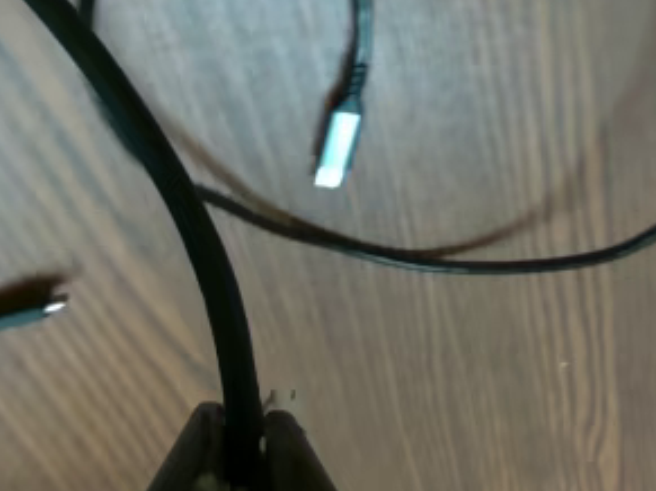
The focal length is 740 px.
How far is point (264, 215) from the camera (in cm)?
25.1
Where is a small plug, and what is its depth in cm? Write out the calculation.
Location: (346, 122)
Opposite edges: (328, 187), (351, 97)
Size in the image = √((351 − 328)² + (187 − 97)²) = 93 px
True size ≈ 3.1 cm
Depth = focal length × true size / size in the image = 740 × 3.1 / 93 = 24.7 cm
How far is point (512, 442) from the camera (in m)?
0.34
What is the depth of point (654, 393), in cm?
33.6
